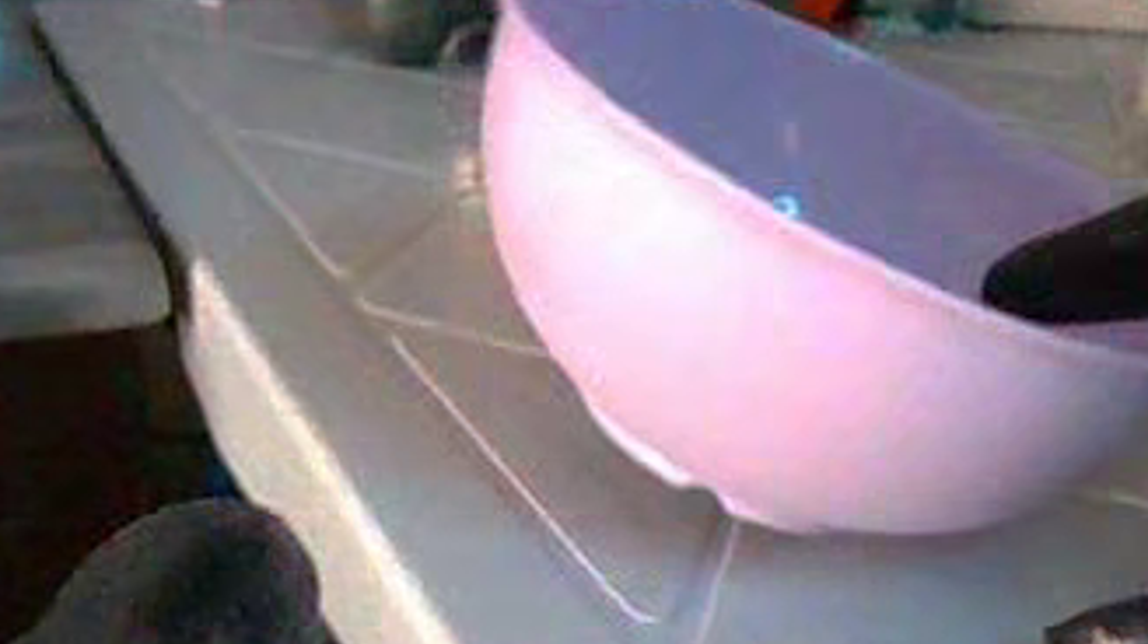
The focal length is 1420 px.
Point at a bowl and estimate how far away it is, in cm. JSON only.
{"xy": [771, 271], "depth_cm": 19.7}
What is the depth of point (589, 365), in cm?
23.3
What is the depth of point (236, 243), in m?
0.376
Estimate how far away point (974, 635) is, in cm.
24.4
